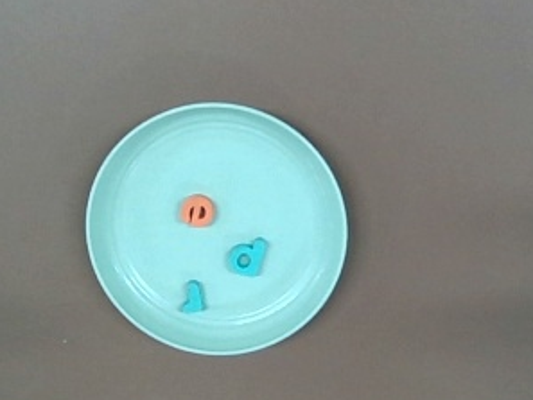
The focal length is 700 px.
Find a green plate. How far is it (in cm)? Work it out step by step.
Position in the image: (270, 185)
Edges: (87, 229), (347, 229)
Apparent span = 347 - 87 = 260 px
Real span: about 19.9 cm
Depth = focal length * real span / apparent span = 700 * 19.9 / 260 = 53.6 cm
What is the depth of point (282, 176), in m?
0.536
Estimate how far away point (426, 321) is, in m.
0.567
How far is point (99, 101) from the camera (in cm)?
53.2
